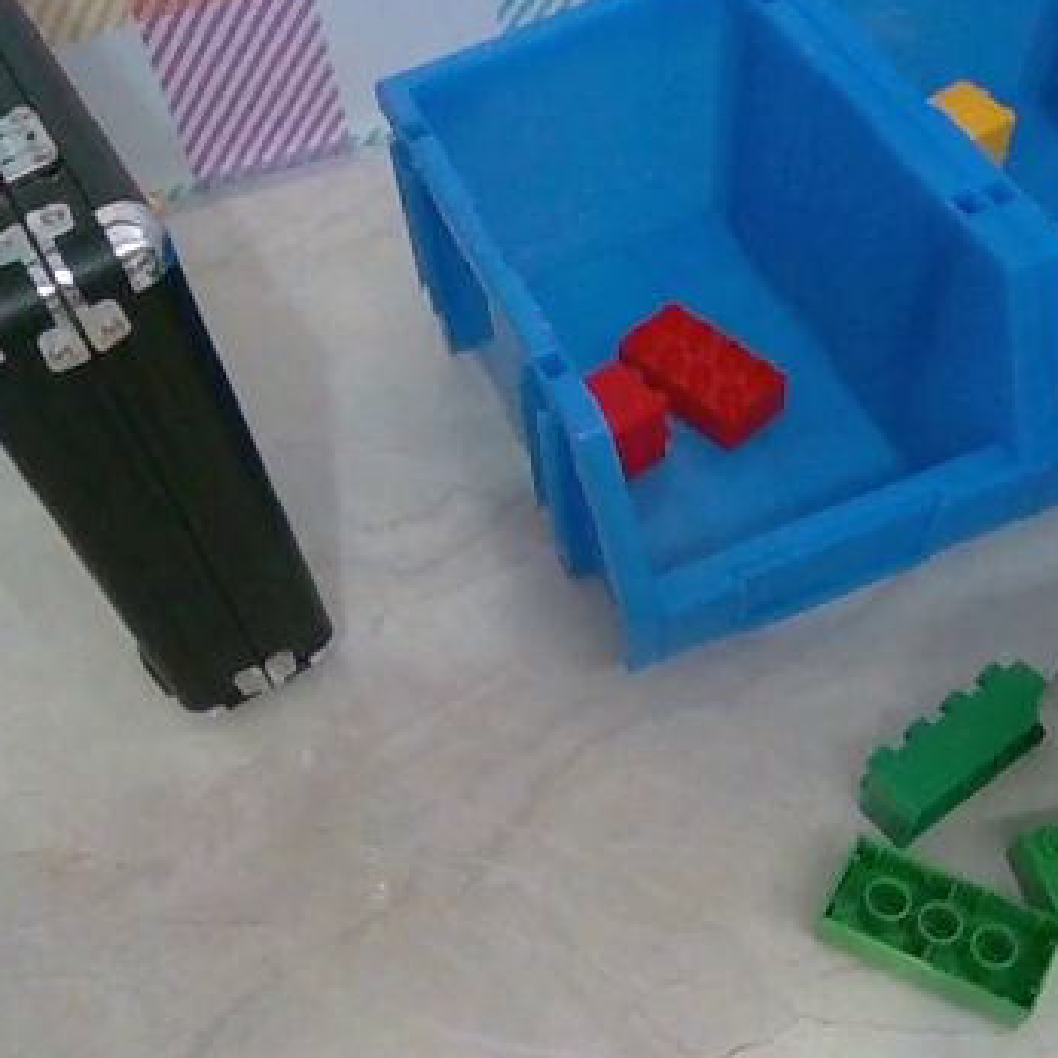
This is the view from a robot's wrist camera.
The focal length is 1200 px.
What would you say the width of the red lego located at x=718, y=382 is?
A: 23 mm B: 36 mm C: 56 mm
B: 36 mm
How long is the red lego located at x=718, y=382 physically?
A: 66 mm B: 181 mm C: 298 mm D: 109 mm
A: 66 mm
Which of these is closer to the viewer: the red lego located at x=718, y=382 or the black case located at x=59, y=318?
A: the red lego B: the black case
B: the black case
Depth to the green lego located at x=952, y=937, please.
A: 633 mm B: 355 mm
B: 355 mm
